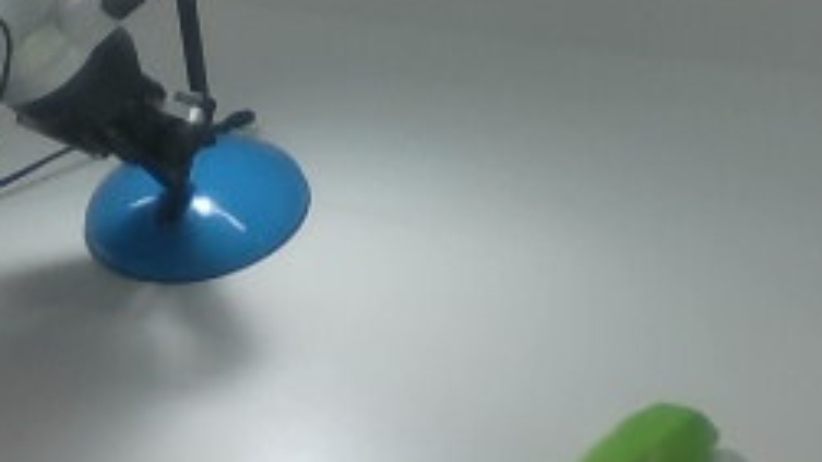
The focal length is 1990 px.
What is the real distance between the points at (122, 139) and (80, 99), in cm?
6.5
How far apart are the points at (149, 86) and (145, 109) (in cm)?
1.3
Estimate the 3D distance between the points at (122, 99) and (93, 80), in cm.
2.9
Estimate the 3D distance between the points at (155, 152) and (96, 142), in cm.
3.5
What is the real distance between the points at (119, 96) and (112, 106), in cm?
0.6
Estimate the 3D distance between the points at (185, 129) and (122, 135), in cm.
3.6
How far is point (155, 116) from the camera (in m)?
1.09
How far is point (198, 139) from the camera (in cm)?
109.4
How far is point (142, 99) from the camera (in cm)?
108.2
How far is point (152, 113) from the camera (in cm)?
108.7
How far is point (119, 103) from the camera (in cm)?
106.8
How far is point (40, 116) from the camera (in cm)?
105.4
